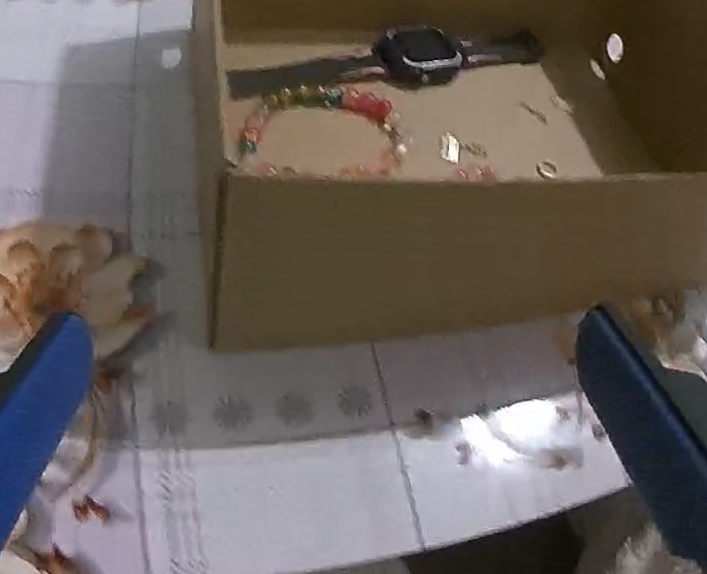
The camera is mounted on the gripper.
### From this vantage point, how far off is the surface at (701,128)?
approx. 12.9 in

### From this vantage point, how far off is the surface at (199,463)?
approx. 8.7 in

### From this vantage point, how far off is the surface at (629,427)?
approx. 3.7 in

